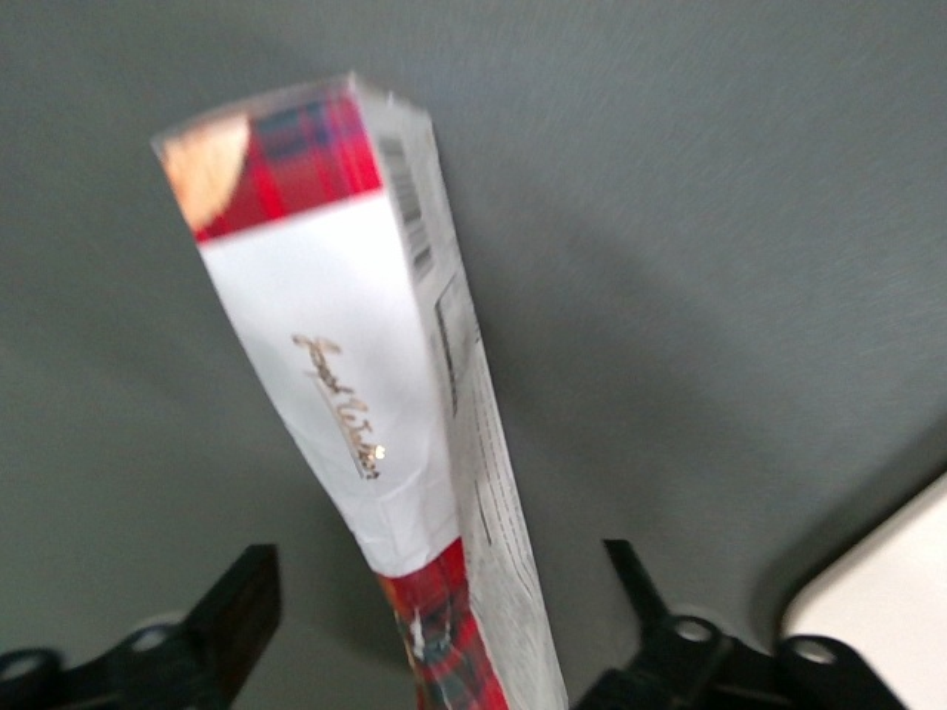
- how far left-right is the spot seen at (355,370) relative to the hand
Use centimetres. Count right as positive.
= -1.1
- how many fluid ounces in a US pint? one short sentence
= There are 16 US fluid ounces in a US pint.
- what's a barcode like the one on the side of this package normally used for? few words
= Scanning to identify a product
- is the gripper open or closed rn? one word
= Open
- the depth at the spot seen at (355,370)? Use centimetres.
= 10.8
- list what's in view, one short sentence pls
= A long red tartan and white package, two black gripper fingers, a grey surface and part of a white object at the right edge.
